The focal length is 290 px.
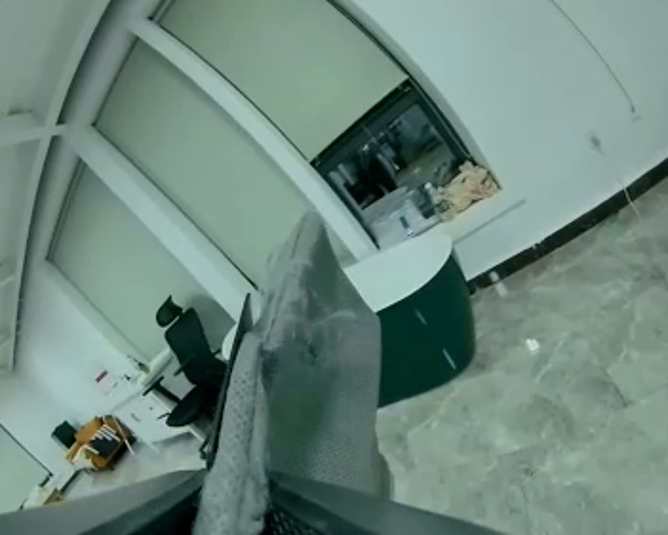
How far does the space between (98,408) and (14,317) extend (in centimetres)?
192.5

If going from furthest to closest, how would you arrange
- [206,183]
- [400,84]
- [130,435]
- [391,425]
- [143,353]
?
[130,435] → [143,353] → [206,183] → [400,84] → [391,425]

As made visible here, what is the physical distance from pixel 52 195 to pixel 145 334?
1693mm

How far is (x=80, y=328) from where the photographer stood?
2.373 metres

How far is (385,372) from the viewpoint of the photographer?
4.160ft

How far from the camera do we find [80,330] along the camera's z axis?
7.801 ft

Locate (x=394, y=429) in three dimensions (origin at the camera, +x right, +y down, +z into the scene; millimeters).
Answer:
(314, 703, 1227)

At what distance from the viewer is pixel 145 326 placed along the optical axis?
244.7cm

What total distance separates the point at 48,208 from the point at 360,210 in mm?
2730

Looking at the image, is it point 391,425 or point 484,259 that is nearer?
point 391,425

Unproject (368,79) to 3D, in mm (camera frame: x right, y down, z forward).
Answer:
(243, -1035, 1595)

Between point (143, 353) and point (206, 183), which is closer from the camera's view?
point (206, 183)

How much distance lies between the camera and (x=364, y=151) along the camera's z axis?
178.6cm

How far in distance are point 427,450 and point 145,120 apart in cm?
250.9

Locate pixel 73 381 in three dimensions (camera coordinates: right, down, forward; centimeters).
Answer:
(-373.4, 157.8, 281.4)

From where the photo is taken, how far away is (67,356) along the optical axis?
2.618 meters

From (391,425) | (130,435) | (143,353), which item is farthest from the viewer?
(130,435)

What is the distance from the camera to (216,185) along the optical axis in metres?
1.871

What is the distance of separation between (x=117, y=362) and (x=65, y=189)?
6.496 feet

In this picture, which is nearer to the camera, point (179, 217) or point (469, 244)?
point (469, 244)

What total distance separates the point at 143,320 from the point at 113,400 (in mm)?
1161

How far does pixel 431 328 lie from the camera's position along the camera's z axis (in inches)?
46.12

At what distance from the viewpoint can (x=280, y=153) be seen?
1.625 m
